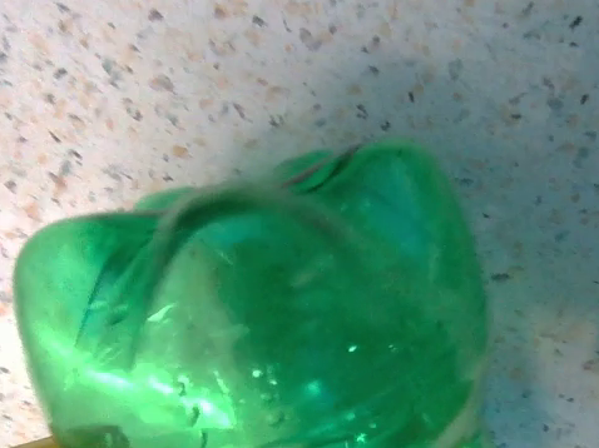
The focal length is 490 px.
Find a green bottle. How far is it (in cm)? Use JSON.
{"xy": [265, 363], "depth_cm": 6.8}
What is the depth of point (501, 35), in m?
0.090
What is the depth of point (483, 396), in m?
0.110
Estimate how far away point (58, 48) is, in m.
0.096
